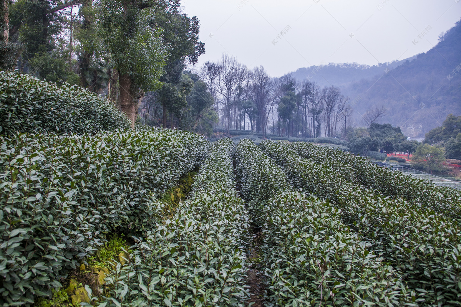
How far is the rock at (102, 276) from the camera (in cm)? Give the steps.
Edges: (107, 268), (100, 284)
Actual size ≈ 21.1 cm
Size in the image = sqrt((107 - 100)^2 + (284 - 268)^2) = 17 px
Focal length ≈ 200 px
Distance = focal length * actual size / size in the image = 200 * 21.1 / 17 = 248.2 cm
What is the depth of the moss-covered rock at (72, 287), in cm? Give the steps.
Edges: (75, 279), (68, 294)
Actual size ≈ 17.6 cm
Size in the image = sqrt((75 - 68)^2 + (294 - 279)^2) = 17 px
Distance = focal length * actual size / size in the image = 200 * 17.6 / 17 = 207.1 cm
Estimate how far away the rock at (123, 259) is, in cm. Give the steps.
Edges: (119, 253), (123, 264)
Actual size ≈ 16.8 cm
Size in the image = sqrt((123 - 119)^2 + (264 - 253)^2) = 12 px
Distance = focal length * actual size / size in the image = 200 * 16.8 / 12 = 280.0 cm
